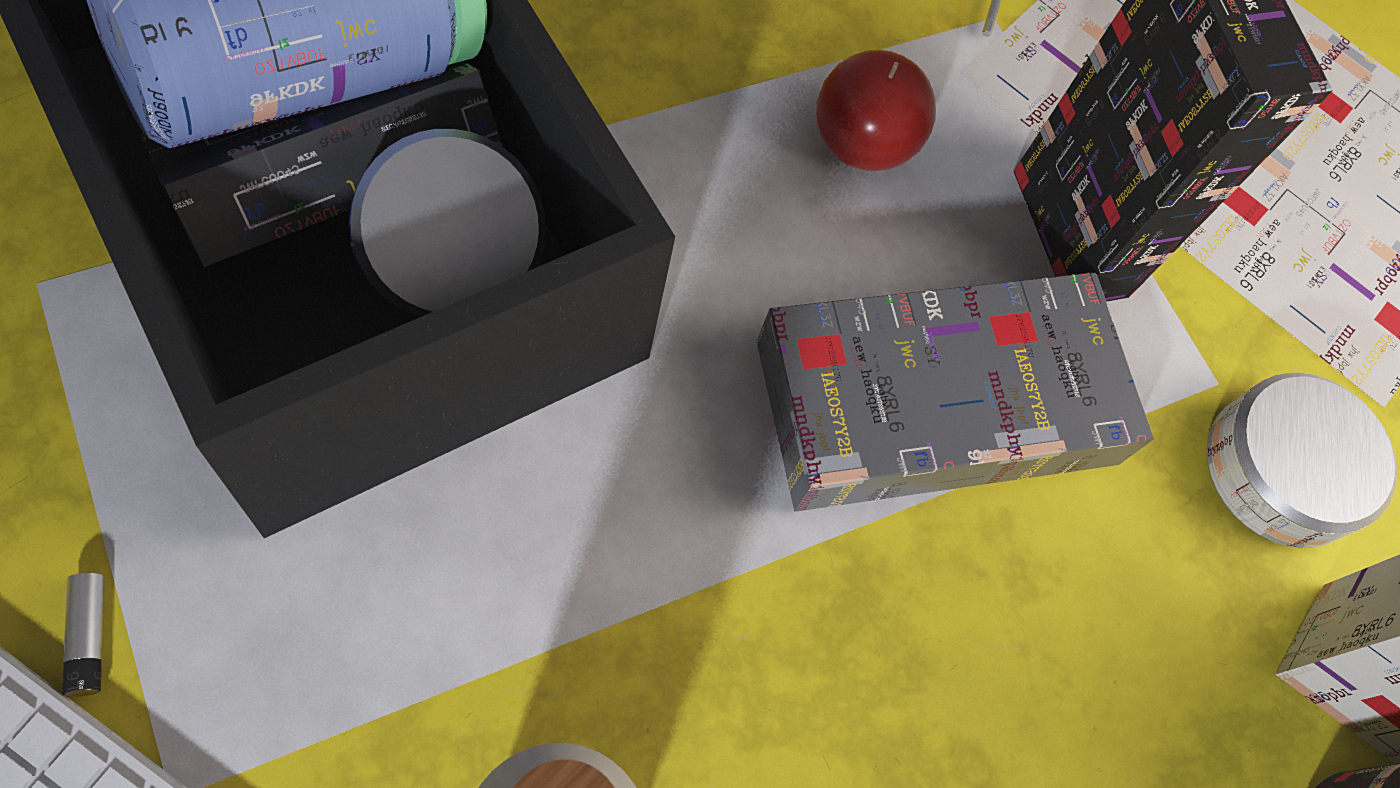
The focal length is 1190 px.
<question>Would the can seen at [1301, 461] go between two walls 0.16 m apart? Yes or no?</question>
<answer>Yes</answer>
<question>the depth at the box seen at [1164, 131] (metres)? Just the number.</question>
<answer>0.535</answer>
<question>I want to know how far the can seen at [1301, 461] is from the camera. (in metres) Just the number.</question>
<answer>0.585</answer>
